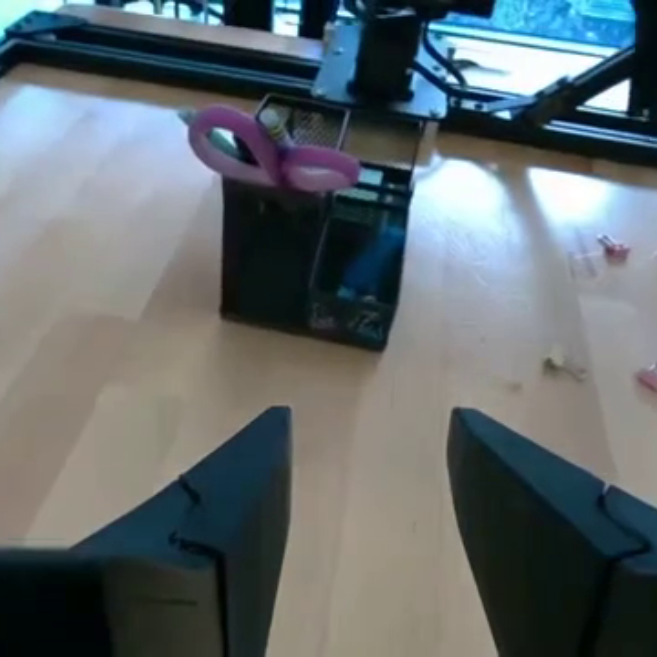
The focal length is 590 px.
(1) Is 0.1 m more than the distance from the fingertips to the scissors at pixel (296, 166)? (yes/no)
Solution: No
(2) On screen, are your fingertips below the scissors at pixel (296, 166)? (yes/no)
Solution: Yes
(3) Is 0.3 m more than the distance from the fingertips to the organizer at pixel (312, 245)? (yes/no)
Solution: Yes
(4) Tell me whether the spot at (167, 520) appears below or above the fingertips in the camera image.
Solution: Below
